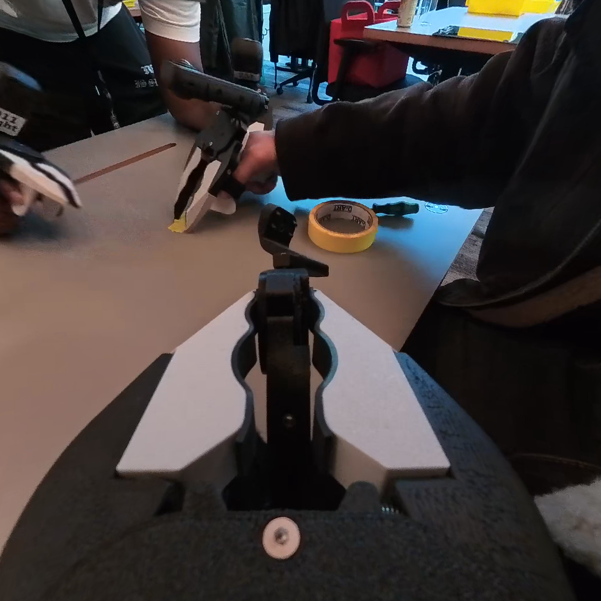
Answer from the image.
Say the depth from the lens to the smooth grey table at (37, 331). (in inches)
12.1 in

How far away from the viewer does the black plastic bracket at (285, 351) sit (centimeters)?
11.3 cm

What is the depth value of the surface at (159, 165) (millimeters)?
587 mm

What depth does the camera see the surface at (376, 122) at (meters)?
0.374 m

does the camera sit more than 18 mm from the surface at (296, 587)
yes

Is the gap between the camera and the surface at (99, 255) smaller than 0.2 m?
no

